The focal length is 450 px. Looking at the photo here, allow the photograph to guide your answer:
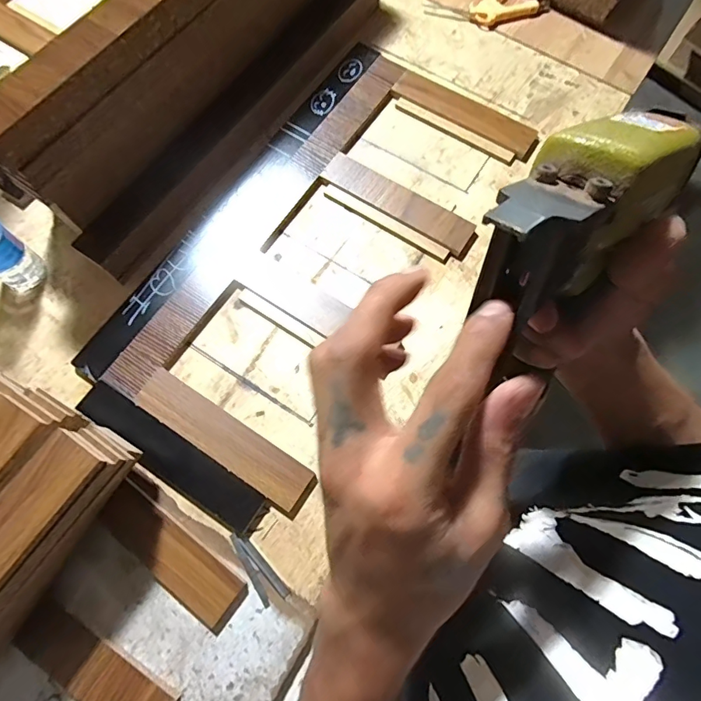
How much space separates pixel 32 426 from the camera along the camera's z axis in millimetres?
490

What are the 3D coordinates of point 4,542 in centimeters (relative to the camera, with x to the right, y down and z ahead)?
(-34.2, 19.0, 44.3)

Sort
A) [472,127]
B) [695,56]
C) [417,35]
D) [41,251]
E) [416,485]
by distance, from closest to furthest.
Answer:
[416,485] < [41,251] < [472,127] < [417,35] < [695,56]

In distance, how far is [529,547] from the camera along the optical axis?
26.4 cm

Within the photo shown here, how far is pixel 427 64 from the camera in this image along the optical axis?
0.876 metres

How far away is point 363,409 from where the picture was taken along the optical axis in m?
0.169

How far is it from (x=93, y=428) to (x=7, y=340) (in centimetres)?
28.5

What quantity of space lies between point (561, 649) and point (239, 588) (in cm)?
45.5

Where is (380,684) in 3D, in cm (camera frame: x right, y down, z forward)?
(1.3, 14.5, 19.5)

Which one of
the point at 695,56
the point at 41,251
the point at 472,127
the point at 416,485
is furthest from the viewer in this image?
the point at 695,56

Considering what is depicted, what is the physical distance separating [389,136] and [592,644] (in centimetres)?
81.0

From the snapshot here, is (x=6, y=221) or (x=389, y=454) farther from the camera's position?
(x=6, y=221)

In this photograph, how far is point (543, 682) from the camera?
19.9cm

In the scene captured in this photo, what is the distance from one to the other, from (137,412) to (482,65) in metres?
0.886

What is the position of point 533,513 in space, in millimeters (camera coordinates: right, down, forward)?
(118, 105, 289)

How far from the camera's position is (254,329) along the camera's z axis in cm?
68.9

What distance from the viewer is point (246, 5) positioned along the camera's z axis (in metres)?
0.681

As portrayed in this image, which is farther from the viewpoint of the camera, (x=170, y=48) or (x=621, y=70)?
(x=621, y=70)

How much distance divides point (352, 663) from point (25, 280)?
2.494 ft

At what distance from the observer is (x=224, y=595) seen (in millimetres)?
555

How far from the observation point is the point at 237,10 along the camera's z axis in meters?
0.670

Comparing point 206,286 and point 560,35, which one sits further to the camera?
point 560,35

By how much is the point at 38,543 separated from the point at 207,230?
1.588 feet
